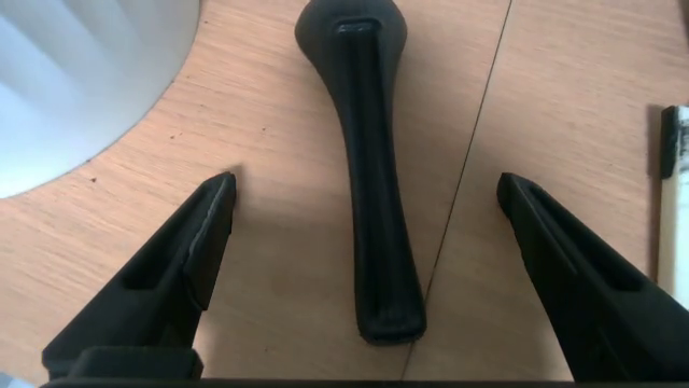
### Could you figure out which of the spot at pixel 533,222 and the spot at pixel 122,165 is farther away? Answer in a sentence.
Comparing the spot at pixel 122,165 and the spot at pixel 533,222, the more distant object is the spot at pixel 122,165.

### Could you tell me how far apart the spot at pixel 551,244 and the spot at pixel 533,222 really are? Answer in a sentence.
The spot at pixel 533,222 lies at a distance from the spot at pixel 551,244 of about 10 millimetres.

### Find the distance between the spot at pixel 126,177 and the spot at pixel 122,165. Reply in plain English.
Straight-line distance, the spot at pixel 126,177 to the spot at pixel 122,165: 6 millimetres.

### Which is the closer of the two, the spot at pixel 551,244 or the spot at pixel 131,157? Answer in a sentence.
Between the spot at pixel 551,244 and the spot at pixel 131,157, the one that comes first in depth is the spot at pixel 551,244.

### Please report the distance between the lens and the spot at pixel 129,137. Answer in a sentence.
From the lens, the spot at pixel 129,137 is about 148 millimetres away.

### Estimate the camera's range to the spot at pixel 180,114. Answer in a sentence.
The camera's distance to the spot at pixel 180,114 comes out to 151 millimetres.

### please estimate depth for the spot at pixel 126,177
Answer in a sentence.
The camera's distance to the spot at pixel 126,177 comes out to 143 millimetres.

